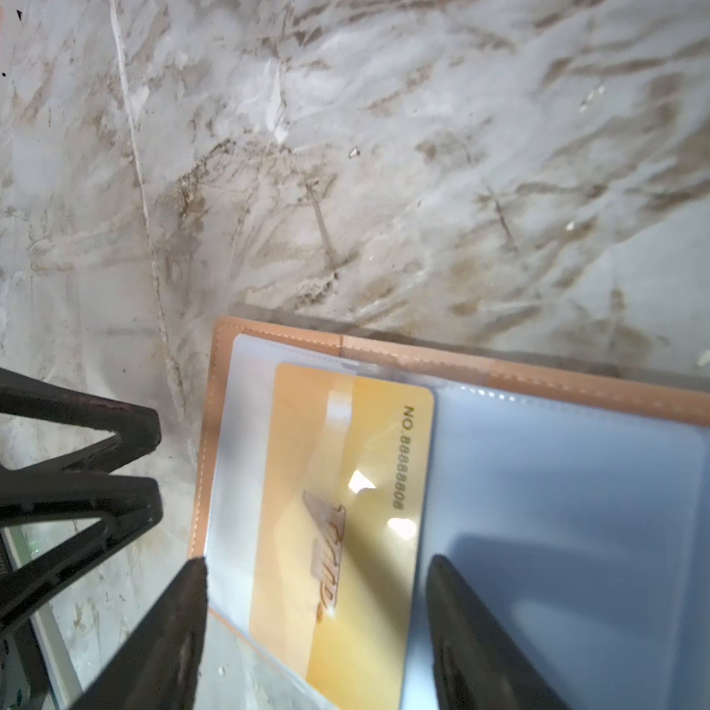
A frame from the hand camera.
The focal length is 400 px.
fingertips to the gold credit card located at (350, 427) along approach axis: 3.4 centimeters.
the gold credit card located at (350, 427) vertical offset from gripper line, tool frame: 1.7 centimeters up.
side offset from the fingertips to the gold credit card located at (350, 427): 0.9 centimeters to the right.
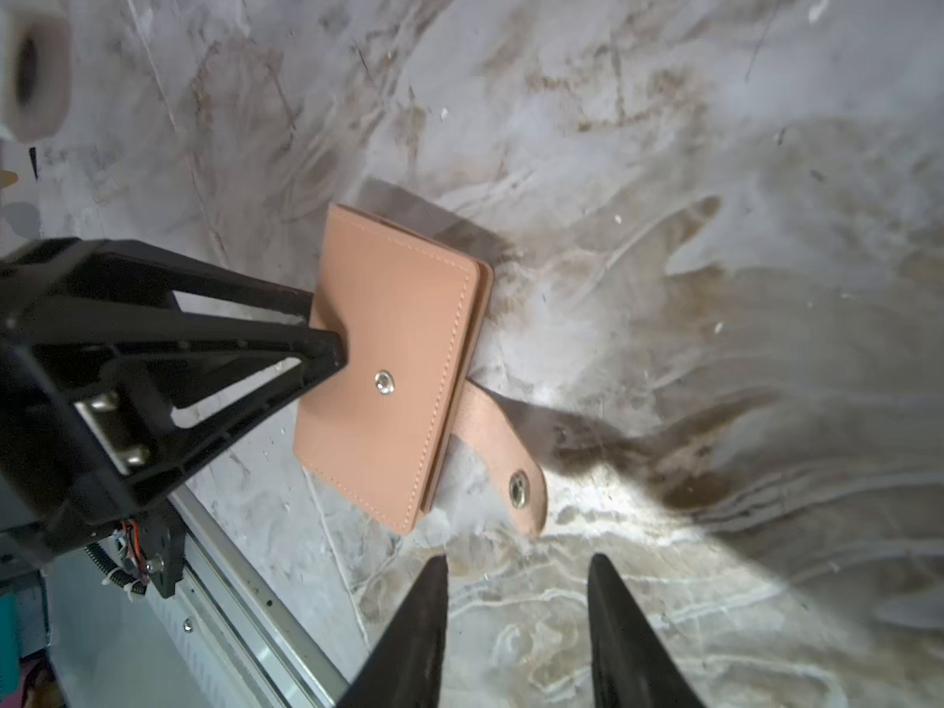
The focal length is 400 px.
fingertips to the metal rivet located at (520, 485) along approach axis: 3.5 centimeters.
